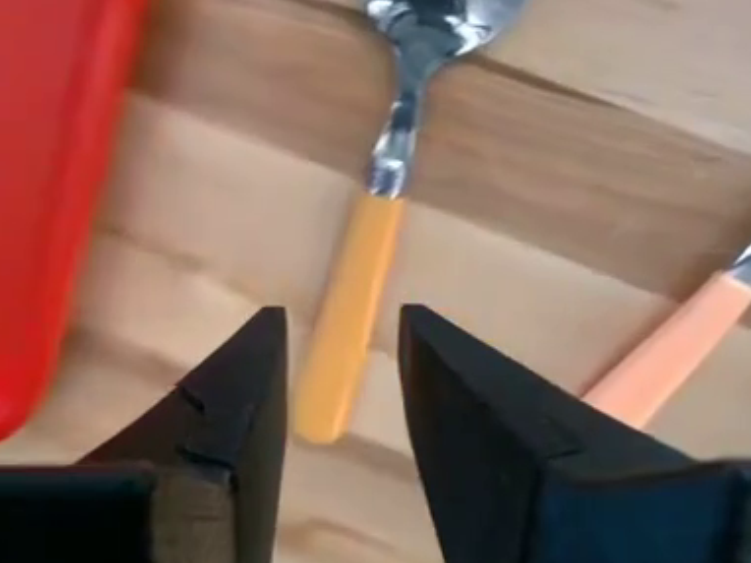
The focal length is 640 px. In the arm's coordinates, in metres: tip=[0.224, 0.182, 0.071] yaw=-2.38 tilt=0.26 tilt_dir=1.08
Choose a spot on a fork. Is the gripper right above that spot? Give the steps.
Fork: pixel (718, 300)
Spot straight below the gripper: (394, 164)
Offset right in the image ≈ 0.095 m
Offset up in the image ≈ -0.035 m
Image right, in the arm's axes = (cos(yaw), sin(yaw)) = (cos(-2.38), sin(-2.38)) = (-0.724, -0.690)
Image up, in the arm's axes = (-sin(yaw), cos(yaw)) = (0.690, -0.724)
Move = offset right × image right + offset up × image up = 0.095 × (-0.724, -0.690) + (-0.035) × (0.690, -0.724) = (-0.093, -0.040) m
Target = tip + move = (0.224, 0.182) + (-0.093, -0.040) = (0.131, 0.142) m
Distance to move = √((-0.093)² + (-0.040)²) = 0.101 m
Lined up (within 0.02 m)? 0.101 ≥ 0.02, so no
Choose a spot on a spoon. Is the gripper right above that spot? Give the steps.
Spoon: pixel (380, 241)
Spot straight below the gripper: (394, 164)
Offset right in the image ≈ -0.003 m
Offset up in the image ≈ -0.025 m
Image right, in the arm's axes = (cos(yaw), sin(yaw)) = (cos(-2.38), sin(-2.38)) = (-0.724, -0.690)
Image up, in the arm's axes = (-sin(yaw), cos(yaw)) = (0.690, -0.724)
Move = offset right × image right + offset up × image up = -0.003 × (-0.724, -0.690) + (-0.025) × (0.690, -0.724) = (-0.015, 0.020) m
Target = tip + move = (0.224, 0.182) + (-0.015, 0.020) = (0.209, 0.202) m
Distance to move = √((-0.015)² + 0.020²) = 0.025 m
Lined up (within 0.02 m)? 0.025 ≥ 0.02, so no
